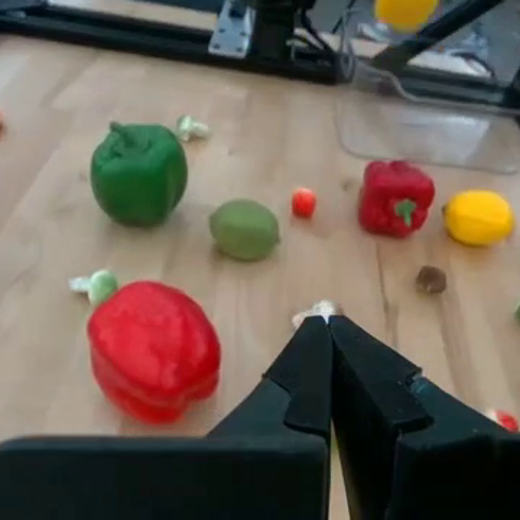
To reach the green pepper at x=137, y=159, which vertical direction in the picture must the red pepper at x=150, y=330 travel?
Answer: up
As seen in the picture, which way should the gripper move horizontally to make room between itself and the green pepper at x=137, y=159?
Answer: right
Looking across the image horizontally, which side of the red pepper at x=150, y=330 are the gripper fingers on?
Answer: right
If the gripper travels 300 mm the way it's pointing, do its fingertips pass the point level with the red pepper at x=150, y=330? Reply YES or NO.
Answer: YES
Assess: does a 700 mm forward motion of the gripper take the fingertips past the green pepper at x=137, y=159? Reply YES or NO.
Answer: YES
